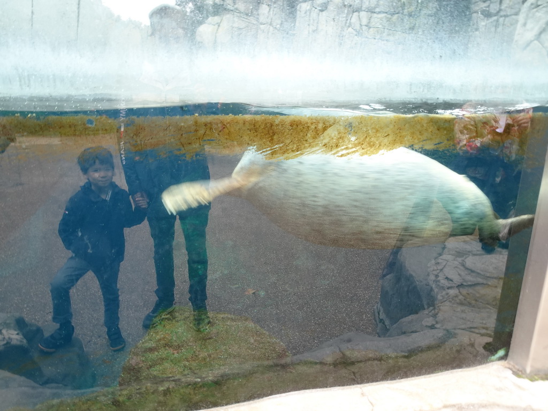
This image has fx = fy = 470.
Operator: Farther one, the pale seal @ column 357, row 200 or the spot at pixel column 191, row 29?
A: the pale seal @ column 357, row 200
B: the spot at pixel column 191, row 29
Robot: A: the pale seal @ column 357, row 200
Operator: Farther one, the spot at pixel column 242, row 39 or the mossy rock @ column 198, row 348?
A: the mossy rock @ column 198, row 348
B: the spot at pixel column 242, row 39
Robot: A: the mossy rock @ column 198, row 348
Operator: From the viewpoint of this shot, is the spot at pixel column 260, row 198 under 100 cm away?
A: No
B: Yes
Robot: A: No
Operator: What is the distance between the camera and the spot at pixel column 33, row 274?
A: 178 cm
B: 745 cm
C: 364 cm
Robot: A: 178 cm
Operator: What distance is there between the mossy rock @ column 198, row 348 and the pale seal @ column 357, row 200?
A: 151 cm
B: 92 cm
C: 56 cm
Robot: B: 92 cm
